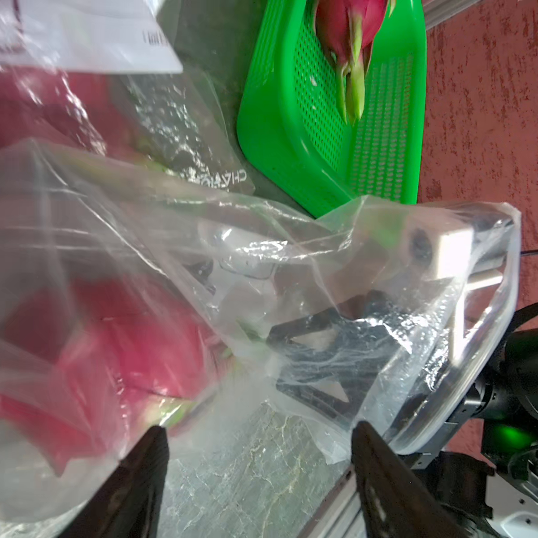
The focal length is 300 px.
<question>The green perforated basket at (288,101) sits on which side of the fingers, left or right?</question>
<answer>Easy: right.</answer>
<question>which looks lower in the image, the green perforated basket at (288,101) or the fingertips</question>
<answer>The fingertips are lower in the image.</answer>
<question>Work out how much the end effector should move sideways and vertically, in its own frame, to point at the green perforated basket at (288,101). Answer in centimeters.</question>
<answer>You'd move 2.0cm right and 8.9cm up.</answer>
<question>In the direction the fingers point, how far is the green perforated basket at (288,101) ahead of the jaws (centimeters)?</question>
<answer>Around 17.6cm forward.</answer>
